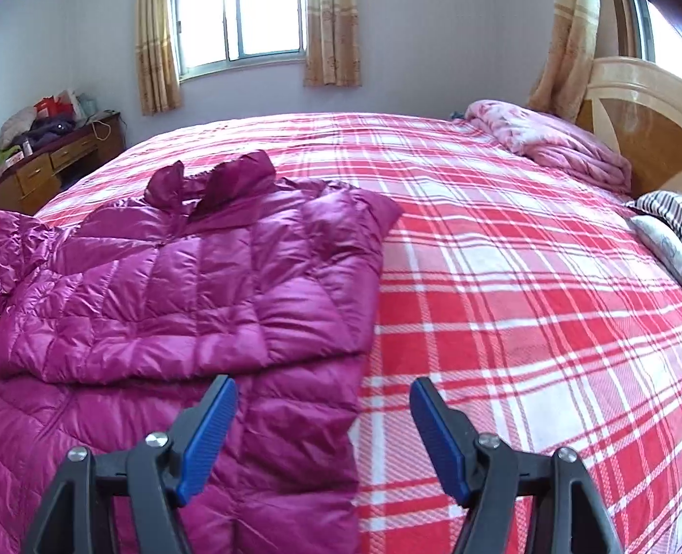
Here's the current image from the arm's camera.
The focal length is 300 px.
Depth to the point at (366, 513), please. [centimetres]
10.4 cm.
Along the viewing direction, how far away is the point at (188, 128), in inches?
42.9 in.
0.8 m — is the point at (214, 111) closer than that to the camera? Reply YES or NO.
NO.
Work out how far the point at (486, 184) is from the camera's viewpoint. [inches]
17.4 in.
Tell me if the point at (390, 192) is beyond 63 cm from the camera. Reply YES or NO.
NO.
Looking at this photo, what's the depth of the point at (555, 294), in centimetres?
22.9 cm.
